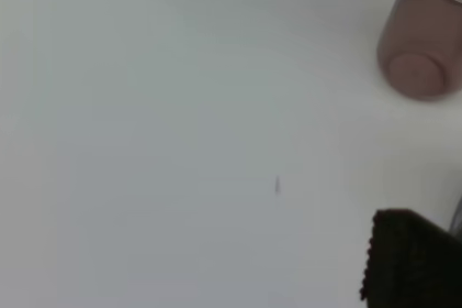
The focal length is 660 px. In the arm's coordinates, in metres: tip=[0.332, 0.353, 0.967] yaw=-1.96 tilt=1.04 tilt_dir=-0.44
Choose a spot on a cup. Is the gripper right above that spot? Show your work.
Cup: pixel (431, 40)
Going straight down, the gripper lands: below the image
Offset right in the image ≈ 0.200 m
Offset up in the image ≈ 0.210 m
Image right, in the arm's axes = (cos(yaw), sin(yaw)) = (cos(-1.96), sin(-1.96)) = (-0.379, -0.925)
Image up, in the arm's axes = (-sin(yaw), cos(yaw)) = (0.925, -0.379)
Move = offset right * image right + offset up * image up = 0.200 * (-0.379, -0.925) + 0.210 * (0.925, -0.379) = (0.118, -0.265) m
New position = tip + move = (0.332, 0.353) + (0.118, -0.265) = (0.450, 0.088) m
Distance to move = sqrt(0.118^2 + (-0.265)^2) = 0.290 m
Lined up (within 0.02 m)? 0.290 >= 0.02, so no
